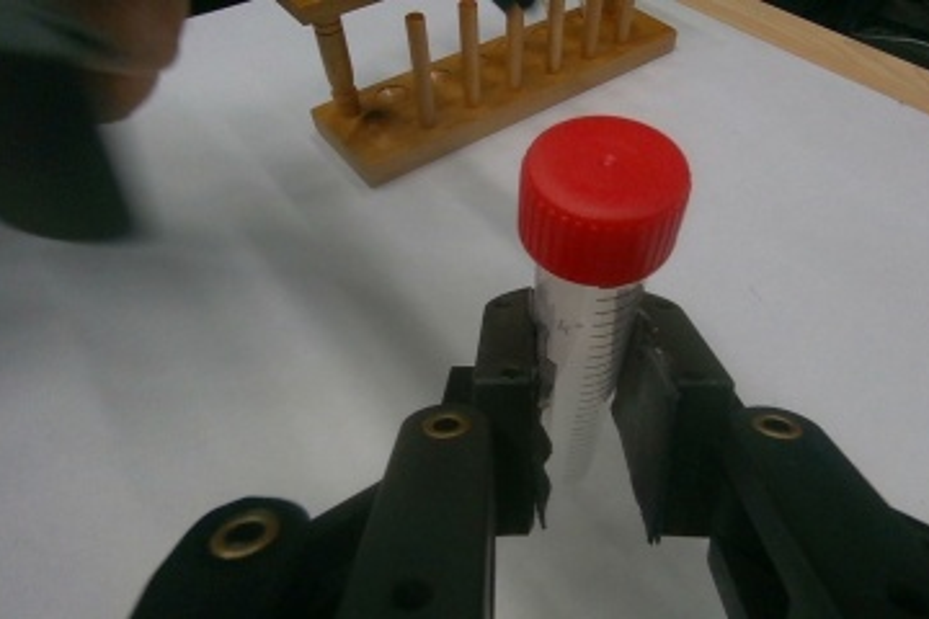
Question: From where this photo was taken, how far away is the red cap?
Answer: 5 cm

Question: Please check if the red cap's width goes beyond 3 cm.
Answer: no

